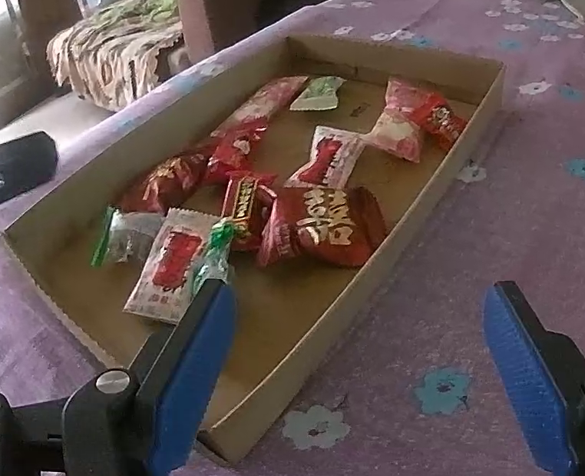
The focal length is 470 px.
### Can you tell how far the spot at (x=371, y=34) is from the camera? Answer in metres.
0.454 metres

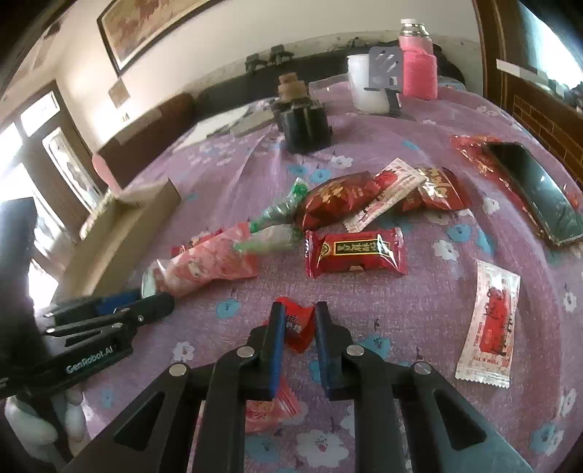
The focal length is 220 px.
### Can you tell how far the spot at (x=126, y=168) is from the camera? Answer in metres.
1.046 metres

